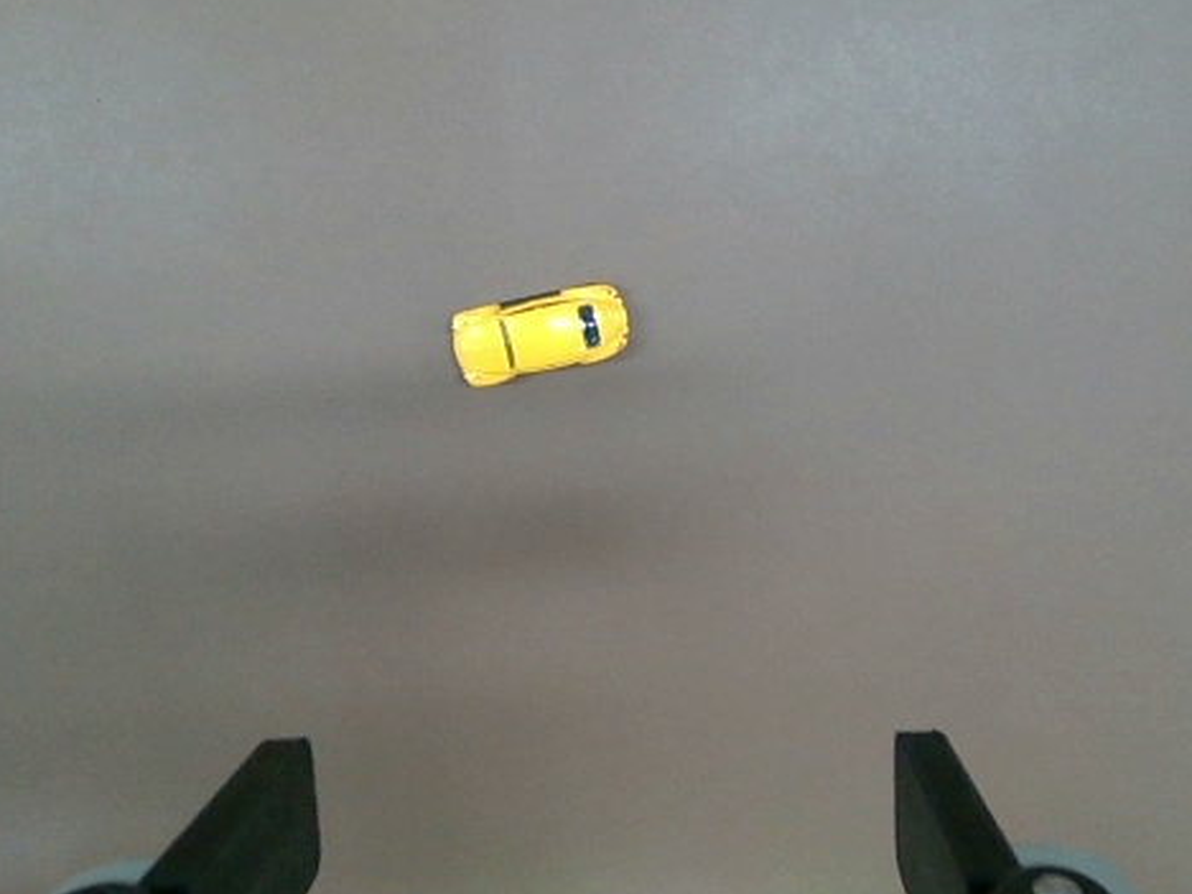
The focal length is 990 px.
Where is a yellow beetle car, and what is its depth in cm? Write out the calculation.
Pixel: (574, 324)
Opposite edges: (454, 352), (626, 314)
Size in pixels = √((626 − 454)² + (352 − 314)²) = 176 px
True size ≈ 10.5 cm
Distance = focal length × true size / size in pixels = 990 × 10.5 / 176 = 59.1 cm
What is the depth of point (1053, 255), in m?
0.588
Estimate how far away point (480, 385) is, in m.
0.624
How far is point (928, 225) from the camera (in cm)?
58.8
